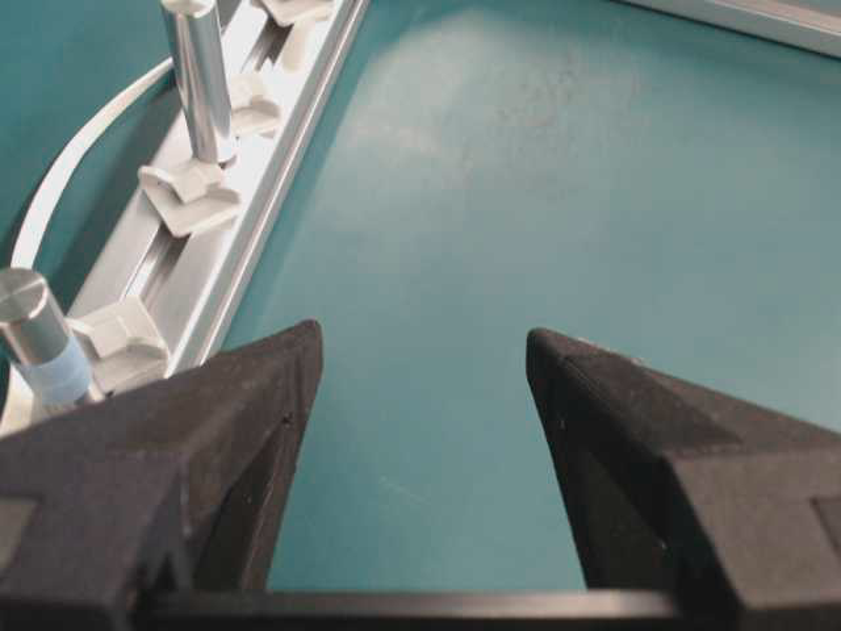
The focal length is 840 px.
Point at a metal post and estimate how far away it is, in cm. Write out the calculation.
Position in the image: (193, 29)
Edges: (177, 84), (225, 76)
Size in pixels = √((225 - 177)² + (84 - 76)²) = 49 px
True size ≈ 1.1 cm
Distance from the camera = focal length · true size / size in pixels = 840 · 1.1 / 49 = 18.9 cm
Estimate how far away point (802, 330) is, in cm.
25.4
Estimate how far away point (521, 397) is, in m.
0.234
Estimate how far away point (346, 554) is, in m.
0.207
